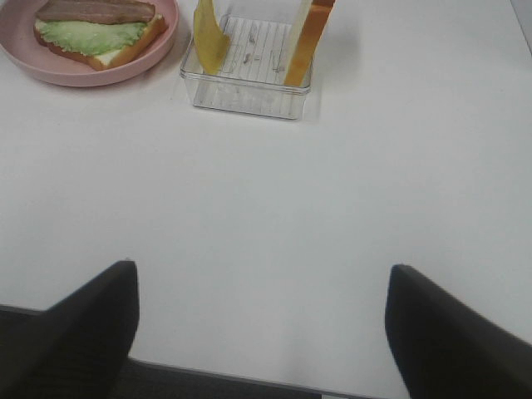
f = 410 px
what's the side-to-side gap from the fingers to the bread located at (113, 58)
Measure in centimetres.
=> Lining my fingers up with the bread located at (113, 58) takes a sideways move of 15.8 centimetres left.
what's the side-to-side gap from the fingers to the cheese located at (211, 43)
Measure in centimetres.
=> Lining my fingers up with the cheese located at (211, 43) takes a sideways move of 5.4 centimetres left.
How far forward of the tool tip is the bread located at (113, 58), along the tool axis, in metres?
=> The forward offset of the bread located at (113, 58) from the gripper's fingertips along the gripper's pointing direction is 0.374 metres.
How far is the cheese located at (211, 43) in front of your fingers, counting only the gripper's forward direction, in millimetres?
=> Along the gripper's pointing direction, the cheese located at (211, 43) lies ahead of the fingertips by 396 millimetres.
